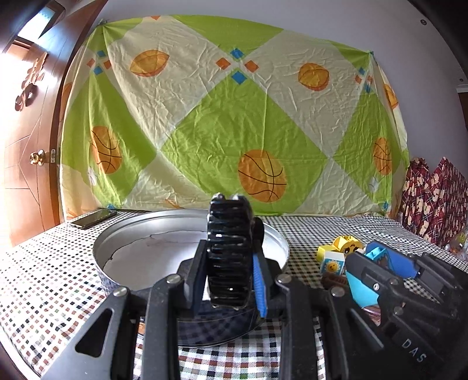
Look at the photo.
1. Between the round metal tin at <99, 254> and the phone at <92, 218>, what's closest to the camera?
the round metal tin
2. What's the grasp width for the black toothed gear at <230, 251>?
2.8 centimeters
3. Between the black toothed gear at <230, 251> and the patterned sheet at <234, 117>, what's closest to the camera?
the black toothed gear
4. In the actual world, the black toothed gear at <230, 251> is how far from the round metal tin at <99, 254>?
20.2 centimeters
